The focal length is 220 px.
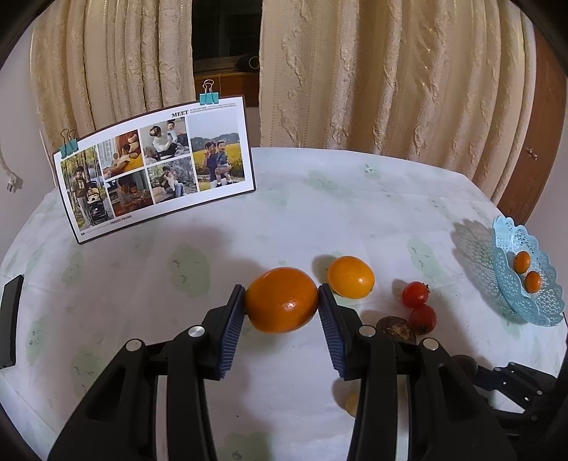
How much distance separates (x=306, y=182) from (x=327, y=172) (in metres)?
0.056

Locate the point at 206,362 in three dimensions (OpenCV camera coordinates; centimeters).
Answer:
(-2.6, 4.5, 6.4)

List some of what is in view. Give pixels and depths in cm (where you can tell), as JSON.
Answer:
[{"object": "photo card", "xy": [156, 167], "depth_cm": 24.3}, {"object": "light blue lattice basket", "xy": [511, 245]}, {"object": "tomatoes", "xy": [415, 293], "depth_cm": 17.4}, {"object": "brown fruit", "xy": [395, 329], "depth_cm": 14.6}, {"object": "loose orange", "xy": [350, 277], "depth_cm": 17.8}]

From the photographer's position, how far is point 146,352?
6.3 cm

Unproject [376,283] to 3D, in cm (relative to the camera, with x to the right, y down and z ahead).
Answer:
(9.7, 5.1, 20.6)

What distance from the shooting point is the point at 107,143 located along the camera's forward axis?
0.645 ft

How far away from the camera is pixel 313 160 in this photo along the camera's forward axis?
14.78 inches

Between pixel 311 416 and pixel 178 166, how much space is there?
0.307 m

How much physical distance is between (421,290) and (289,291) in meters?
0.148

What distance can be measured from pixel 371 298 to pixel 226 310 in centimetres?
15.3

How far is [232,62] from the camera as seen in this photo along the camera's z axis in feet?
1.766

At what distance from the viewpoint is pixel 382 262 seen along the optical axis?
22.6 centimetres

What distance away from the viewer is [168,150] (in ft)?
0.793

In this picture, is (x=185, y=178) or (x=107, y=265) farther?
(x=185, y=178)

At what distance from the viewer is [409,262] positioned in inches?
8.94

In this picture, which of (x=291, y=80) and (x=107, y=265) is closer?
(x=107, y=265)

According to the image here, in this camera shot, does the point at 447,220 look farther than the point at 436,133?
No

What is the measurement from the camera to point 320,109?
19.77 inches
